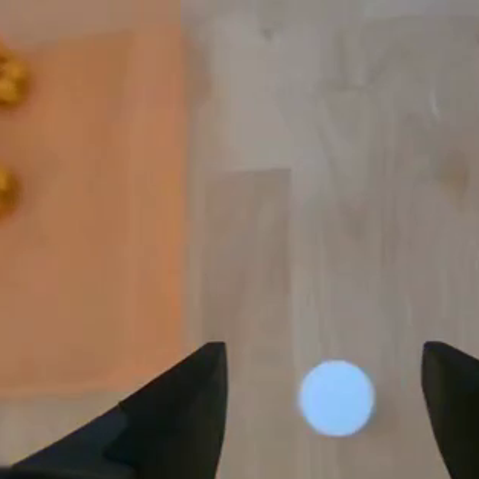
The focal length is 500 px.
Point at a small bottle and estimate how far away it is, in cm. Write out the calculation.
Location: (335, 397)
Edge pixels: (299, 398), (375, 398)
Apparent size = 375 - 299 = 76 px
True size ≈ 2.7 cm
Depth = focal length * true size / apparent size = 500 * 2.7 / 76 = 17.8 cm
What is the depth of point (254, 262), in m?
0.26
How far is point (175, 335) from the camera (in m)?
0.26
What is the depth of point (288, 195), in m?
0.27
